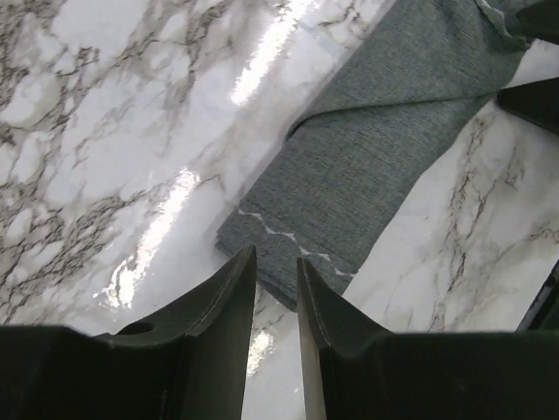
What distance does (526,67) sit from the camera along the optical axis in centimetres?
27.0

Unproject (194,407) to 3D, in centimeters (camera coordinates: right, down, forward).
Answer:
(-1.6, 3.7, 7.1)

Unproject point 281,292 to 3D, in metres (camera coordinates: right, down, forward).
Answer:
(0.001, 0.046, 0.211)

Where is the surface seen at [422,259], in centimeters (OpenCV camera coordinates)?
(10.3, 3.5, 26.8)

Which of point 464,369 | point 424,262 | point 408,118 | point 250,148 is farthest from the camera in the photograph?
point 424,262

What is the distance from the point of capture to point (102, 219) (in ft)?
0.78

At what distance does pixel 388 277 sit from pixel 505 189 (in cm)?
10.9

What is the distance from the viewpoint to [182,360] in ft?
0.20

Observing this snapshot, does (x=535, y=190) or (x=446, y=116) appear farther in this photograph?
(x=535, y=190)

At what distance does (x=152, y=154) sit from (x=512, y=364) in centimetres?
23.4

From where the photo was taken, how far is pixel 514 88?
259 mm

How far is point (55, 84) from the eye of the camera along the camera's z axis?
9.01 inches

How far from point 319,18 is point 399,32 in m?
0.05

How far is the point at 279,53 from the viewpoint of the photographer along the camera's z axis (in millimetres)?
246

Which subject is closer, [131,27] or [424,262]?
[131,27]

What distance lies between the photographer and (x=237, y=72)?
243 millimetres

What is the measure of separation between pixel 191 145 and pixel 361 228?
11.8cm

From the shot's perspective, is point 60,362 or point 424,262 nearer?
point 60,362

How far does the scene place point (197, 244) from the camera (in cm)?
24.5

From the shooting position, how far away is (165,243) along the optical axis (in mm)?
243

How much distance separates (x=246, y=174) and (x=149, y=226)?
0.07 metres

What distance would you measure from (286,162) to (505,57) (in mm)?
158

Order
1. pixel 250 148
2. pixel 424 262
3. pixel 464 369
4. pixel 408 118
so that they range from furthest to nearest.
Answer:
1. pixel 424 262
2. pixel 250 148
3. pixel 408 118
4. pixel 464 369
